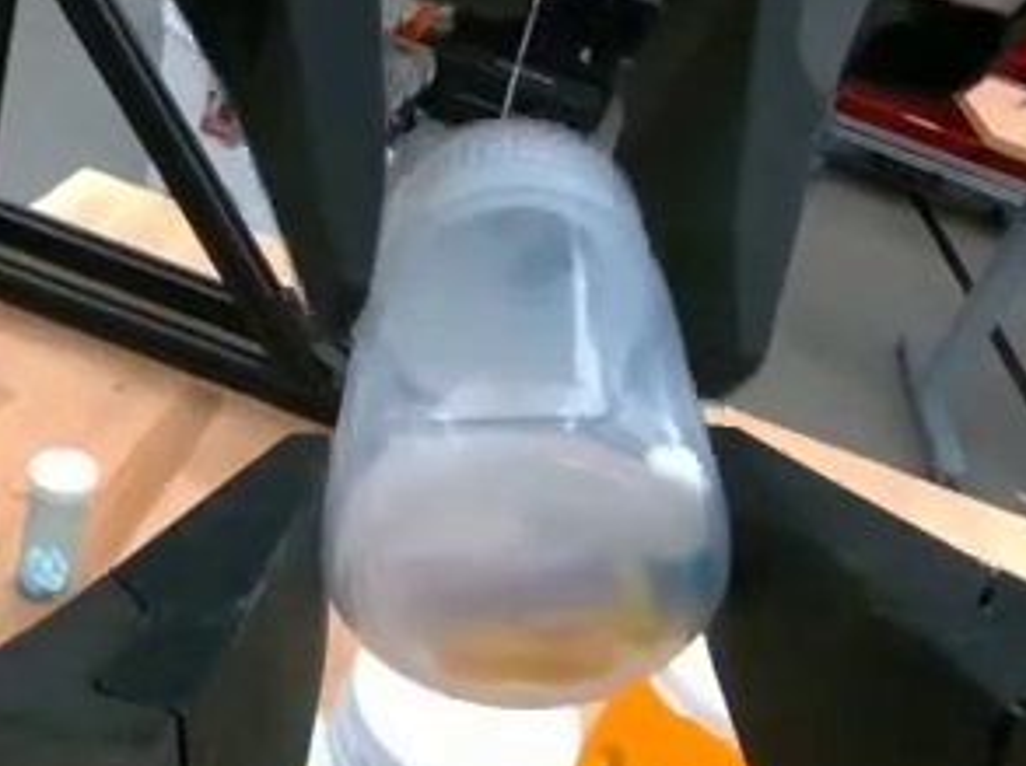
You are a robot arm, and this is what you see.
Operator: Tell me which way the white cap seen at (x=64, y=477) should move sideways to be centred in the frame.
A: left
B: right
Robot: B
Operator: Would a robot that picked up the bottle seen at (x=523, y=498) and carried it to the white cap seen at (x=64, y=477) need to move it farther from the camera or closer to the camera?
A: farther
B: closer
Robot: A
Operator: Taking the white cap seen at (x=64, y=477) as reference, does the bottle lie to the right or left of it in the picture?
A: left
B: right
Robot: B
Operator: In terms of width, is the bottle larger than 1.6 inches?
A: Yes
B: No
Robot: B
